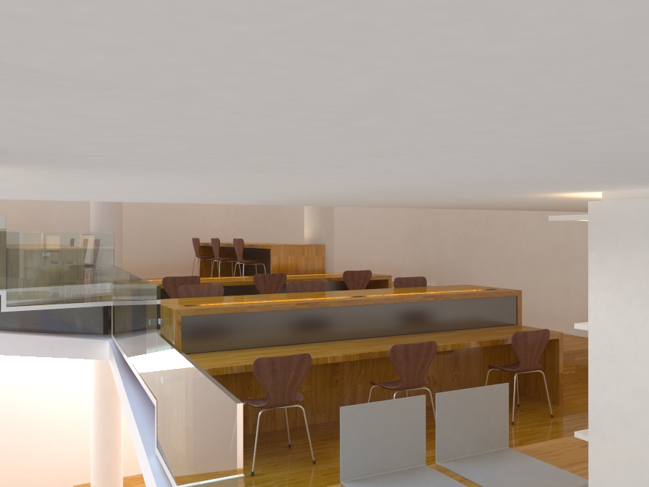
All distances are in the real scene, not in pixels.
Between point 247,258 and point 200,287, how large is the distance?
5.53 metres

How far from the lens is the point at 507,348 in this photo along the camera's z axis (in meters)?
5.79

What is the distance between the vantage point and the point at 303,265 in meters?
8.40

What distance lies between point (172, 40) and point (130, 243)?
11.0 m

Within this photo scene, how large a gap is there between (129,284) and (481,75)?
222 inches

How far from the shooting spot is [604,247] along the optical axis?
187 cm

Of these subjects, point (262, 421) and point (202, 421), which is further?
point (262, 421)

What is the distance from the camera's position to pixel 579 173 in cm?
133

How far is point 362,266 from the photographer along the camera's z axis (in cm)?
1115

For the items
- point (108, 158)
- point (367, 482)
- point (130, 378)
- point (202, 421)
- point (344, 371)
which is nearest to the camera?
point (108, 158)

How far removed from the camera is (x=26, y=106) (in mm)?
633

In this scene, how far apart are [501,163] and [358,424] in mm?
1994

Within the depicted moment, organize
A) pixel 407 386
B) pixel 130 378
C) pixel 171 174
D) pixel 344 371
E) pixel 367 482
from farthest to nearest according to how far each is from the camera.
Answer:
pixel 130 378 > pixel 344 371 > pixel 407 386 > pixel 367 482 > pixel 171 174

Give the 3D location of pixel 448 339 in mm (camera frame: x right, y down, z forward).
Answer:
(971, 749, 5096)

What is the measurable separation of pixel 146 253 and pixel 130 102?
1086 centimetres

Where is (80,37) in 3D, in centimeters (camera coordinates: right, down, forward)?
(-15, -13, 41)

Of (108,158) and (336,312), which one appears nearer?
(108,158)

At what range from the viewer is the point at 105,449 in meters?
8.99

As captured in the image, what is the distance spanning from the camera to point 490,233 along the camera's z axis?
27.3 ft

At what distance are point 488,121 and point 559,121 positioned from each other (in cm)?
8

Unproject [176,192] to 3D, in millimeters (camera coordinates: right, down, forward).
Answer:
(-436, -150, 1917)

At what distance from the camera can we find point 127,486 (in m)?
10.5

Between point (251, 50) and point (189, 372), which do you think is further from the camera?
point (189, 372)
